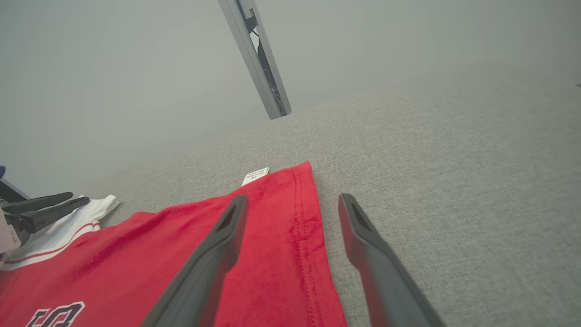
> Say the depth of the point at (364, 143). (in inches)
8.7 inches
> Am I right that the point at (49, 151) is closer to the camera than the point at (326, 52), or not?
Nope
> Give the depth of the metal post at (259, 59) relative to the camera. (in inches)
22.1 inches
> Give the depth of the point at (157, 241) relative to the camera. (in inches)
8.0 inches
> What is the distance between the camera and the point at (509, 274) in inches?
4.4 inches
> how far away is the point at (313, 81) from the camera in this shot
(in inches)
23.2 inches
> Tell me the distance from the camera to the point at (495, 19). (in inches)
19.3 inches
